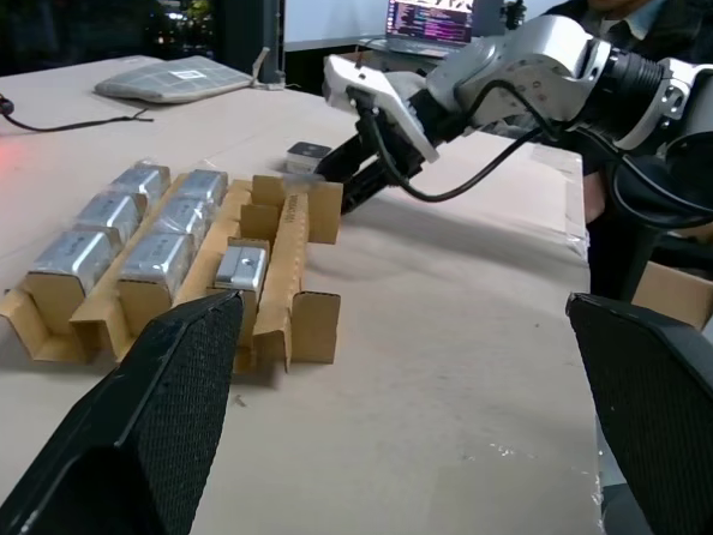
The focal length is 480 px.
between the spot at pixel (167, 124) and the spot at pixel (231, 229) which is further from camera spot at pixel (167, 124)
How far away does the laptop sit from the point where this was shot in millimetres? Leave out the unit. 1519
